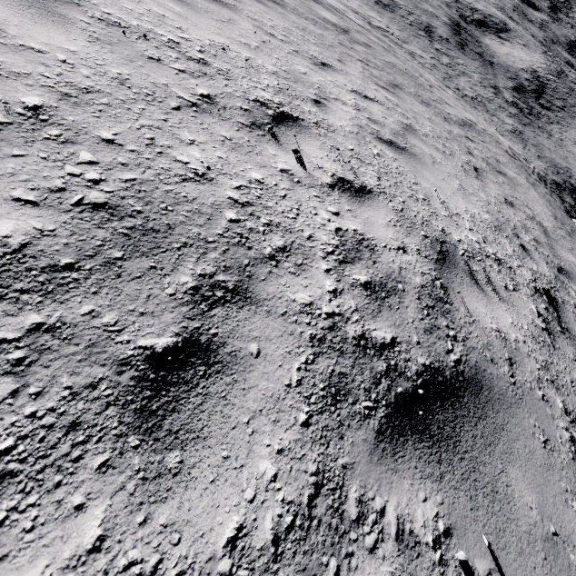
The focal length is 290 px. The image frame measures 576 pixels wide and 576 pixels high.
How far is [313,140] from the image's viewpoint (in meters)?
3.03

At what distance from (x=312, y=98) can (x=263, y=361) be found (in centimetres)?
404

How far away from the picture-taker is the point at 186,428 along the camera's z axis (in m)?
1.00

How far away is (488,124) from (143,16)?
30982 millimetres

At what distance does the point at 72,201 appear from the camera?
127cm

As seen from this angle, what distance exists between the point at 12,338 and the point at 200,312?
0.60 metres

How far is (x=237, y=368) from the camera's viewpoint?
47.4 inches

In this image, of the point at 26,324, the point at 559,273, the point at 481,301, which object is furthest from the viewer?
the point at 559,273

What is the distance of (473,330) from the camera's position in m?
2.30

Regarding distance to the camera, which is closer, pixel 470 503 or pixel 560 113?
pixel 470 503

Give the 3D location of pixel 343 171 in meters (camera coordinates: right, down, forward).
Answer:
(0.56, -1.18, 2.93)

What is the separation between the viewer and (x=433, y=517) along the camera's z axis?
126cm

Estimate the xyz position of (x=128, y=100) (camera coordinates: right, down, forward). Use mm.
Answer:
(-1031, -1212, 1879)

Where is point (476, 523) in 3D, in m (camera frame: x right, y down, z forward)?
(0.87, 1.09, 1.35)

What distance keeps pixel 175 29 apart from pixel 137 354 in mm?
3762

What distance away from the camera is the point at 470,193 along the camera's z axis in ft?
17.3

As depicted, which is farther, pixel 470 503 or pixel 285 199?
pixel 285 199

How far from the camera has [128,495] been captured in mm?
840

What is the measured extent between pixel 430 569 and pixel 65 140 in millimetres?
2485

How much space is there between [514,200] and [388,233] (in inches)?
261

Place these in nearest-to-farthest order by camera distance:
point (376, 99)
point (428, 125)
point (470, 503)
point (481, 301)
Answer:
point (470, 503)
point (481, 301)
point (376, 99)
point (428, 125)

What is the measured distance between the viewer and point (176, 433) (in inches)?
38.5

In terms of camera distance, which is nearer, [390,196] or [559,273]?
[390,196]
